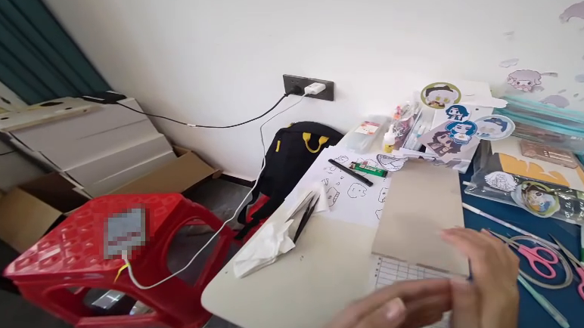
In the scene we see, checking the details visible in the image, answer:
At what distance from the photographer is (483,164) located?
1.351 feet

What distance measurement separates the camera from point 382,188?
0.480 meters

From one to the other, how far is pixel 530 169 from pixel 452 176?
144 millimetres

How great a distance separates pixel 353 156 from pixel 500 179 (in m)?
0.305

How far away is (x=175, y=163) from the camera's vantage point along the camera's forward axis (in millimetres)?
1638

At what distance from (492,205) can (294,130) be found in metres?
0.614

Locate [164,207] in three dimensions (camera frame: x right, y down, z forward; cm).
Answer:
(-37.9, 16.5, 99.1)

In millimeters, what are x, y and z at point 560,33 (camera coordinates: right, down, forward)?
(522, -330, 287)

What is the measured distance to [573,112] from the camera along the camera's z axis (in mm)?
353

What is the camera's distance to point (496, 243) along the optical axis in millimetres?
221

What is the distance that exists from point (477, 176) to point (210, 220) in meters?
0.993

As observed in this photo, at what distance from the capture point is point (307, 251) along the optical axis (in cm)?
41.8

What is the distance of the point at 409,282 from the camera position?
0.696 feet

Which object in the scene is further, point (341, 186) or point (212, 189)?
point (212, 189)

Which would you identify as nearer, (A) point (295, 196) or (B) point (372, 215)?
(B) point (372, 215)

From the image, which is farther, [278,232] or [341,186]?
[341,186]

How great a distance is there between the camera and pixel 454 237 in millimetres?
231

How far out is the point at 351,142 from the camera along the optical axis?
1.933 feet

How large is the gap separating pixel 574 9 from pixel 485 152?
40.2cm

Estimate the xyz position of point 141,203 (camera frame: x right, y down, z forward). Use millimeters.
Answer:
(-457, 145, 1019)

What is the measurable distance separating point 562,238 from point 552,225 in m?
0.024
